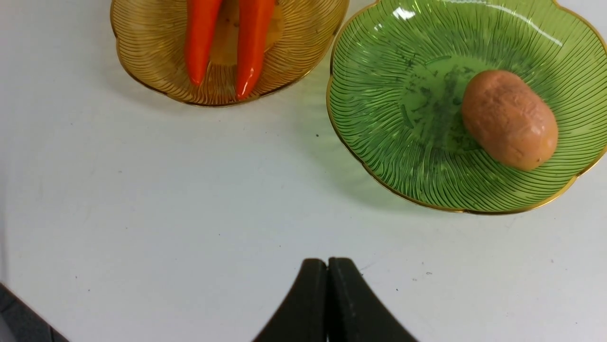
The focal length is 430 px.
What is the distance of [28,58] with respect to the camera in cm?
52.4

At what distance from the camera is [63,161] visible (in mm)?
460

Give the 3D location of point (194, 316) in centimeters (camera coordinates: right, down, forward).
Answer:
(-10.5, 12.3, 38.5)

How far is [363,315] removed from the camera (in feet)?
0.277

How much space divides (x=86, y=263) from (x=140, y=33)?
252 millimetres

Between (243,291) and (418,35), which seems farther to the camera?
(418,35)

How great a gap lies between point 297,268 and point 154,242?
0.463ft

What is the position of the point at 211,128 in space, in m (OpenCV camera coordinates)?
(-0.106, -0.052, 0.453)

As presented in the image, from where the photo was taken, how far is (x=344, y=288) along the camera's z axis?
0.096 meters

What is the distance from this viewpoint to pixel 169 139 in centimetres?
45.4

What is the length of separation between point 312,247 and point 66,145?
0.292 metres

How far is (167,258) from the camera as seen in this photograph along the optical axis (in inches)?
16.02

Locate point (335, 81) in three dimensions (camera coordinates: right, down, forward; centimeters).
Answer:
(2.2, -9.4, 41.5)

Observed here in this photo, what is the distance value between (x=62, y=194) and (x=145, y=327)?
170 millimetres

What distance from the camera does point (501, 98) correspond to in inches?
13.94

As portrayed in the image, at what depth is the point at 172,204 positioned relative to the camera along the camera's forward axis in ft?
1.399

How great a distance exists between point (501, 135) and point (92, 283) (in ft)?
1.275

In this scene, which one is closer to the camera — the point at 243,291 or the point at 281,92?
the point at 243,291

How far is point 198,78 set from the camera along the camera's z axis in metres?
0.454

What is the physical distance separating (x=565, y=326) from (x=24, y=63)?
63.6cm
